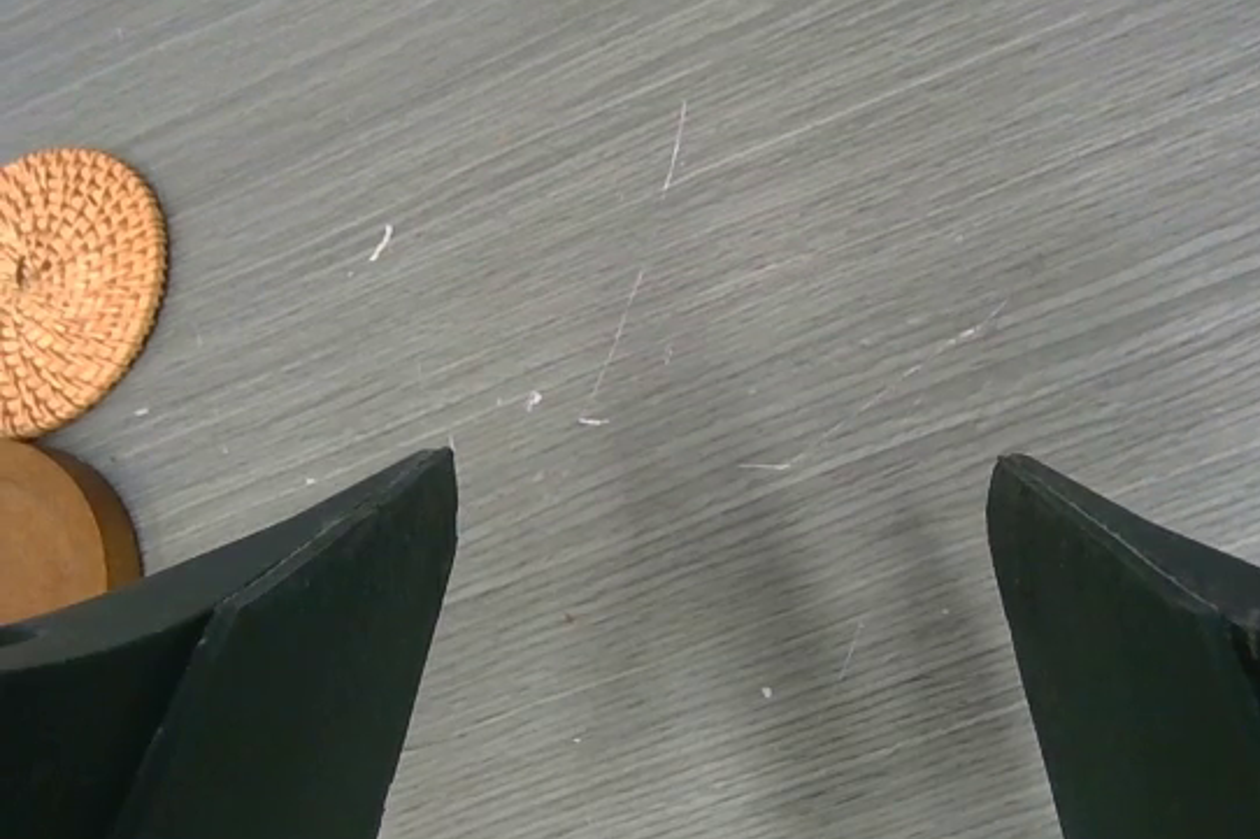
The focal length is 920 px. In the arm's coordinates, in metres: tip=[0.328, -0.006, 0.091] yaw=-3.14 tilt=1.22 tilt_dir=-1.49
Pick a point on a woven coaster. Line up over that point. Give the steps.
Woven coaster: pixel (80, 219)
Spot straight below the gripper: (791, 540)
Offset right in the image ≈ -0.226 m
Offset up in the image ≈ 0.106 m
Image right, in the arm's axes = (cos(yaw), sin(yaw)) = (cos(-3.14), sin(-3.14)) = (-1.000, -0.002)
Image up, in the arm's axes = (-sin(yaw), cos(yaw)) = (0.002, -1.000)
Move = offset right × image right + offset up × image up = -0.226 × (-1.000, -0.002) + 0.106 × (0.002, -1.000) = (0.226, -0.106) m
New position = tip + move = (0.328, -0.006) + (0.226, -0.106) = (0.554, -0.112) m
Length of the move = √(0.226² + (-0.106)²) = 0.250 m
Already lined up (within 0.02 m)? 0.250 ≥ 0.02, so no
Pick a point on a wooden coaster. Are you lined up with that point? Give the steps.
Wooden coaster: pixel (70, 549)
Spot straight below the gripper: (791, 540)
Offset right in the image ≈ -0.199 m
Offset up in the image ≈ 0.001 m
Image right, in the arm's axes = (cos(yaw), sin(yaw)) = (cos(-3.14), sin(-3.14)) = (-1.000, -0.002)
Image up, in the arm's axes = (-sin(yaw), cos(yaw)) = (0.002, -1.000)
Move = offset right × image right + offset up × image up = -0.199 × (-1.000, -0.002) + 0.001 × (0.002, -1.000) = (0.199, -0.001) m
New position = tip + move = (0.328, -0.006) + (0.199, -0.001) = (0.527, -0.007) m
Length of the move = √(0.199² + (-0.001)²) = 0.199 m
Lined up (within 0.02 m)? 0.199 ≥ 0.02, so no
